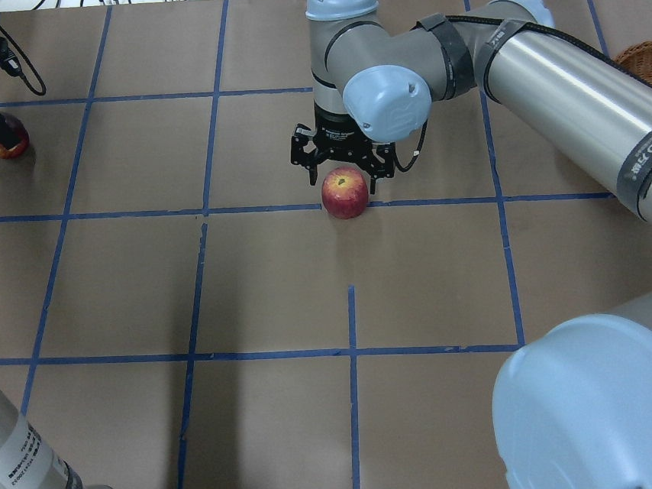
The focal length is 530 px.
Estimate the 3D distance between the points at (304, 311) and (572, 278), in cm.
41.2
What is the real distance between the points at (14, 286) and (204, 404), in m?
0.38
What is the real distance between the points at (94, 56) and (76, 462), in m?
0.73
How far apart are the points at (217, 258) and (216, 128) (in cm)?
24.8
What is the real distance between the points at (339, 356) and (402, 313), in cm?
11.4
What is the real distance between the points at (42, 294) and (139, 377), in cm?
22.1
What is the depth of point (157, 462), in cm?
74.1
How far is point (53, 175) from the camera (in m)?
0.94
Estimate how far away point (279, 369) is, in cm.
77.9
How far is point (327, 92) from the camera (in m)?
0.63
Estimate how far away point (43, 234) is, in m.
0.90
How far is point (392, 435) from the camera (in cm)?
73.6
